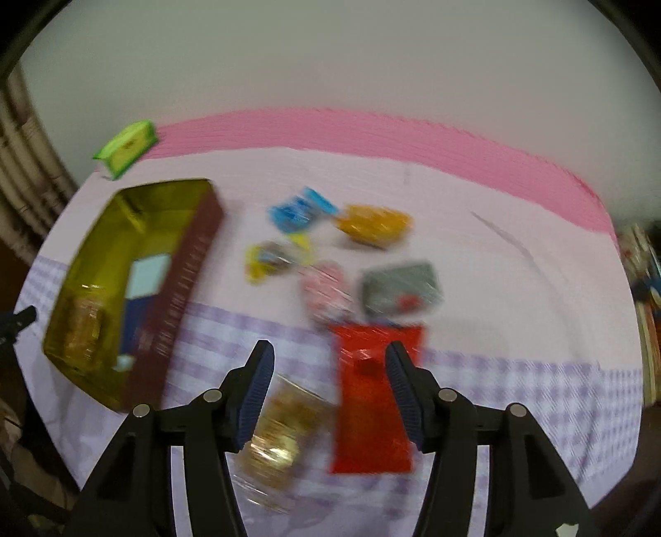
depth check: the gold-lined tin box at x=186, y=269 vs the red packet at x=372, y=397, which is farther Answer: gold-lined tin box
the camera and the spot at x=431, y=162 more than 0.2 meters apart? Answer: Yes.
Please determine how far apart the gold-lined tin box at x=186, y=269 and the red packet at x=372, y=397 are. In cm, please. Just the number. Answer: 18.1
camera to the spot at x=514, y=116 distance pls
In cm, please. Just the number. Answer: 28.7
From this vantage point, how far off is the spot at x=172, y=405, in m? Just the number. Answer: 0.164
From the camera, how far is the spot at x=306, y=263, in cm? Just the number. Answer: 22.2
